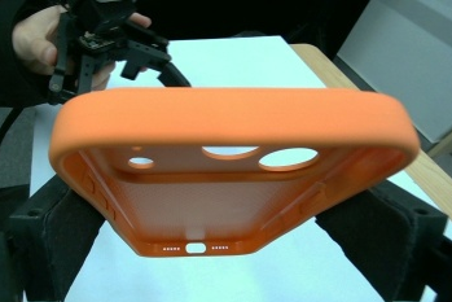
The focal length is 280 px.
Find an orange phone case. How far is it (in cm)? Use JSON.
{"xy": [150, 139], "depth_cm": 4.7}
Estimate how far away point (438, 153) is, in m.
1.318
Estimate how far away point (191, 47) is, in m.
0.559
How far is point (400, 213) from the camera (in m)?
0.066
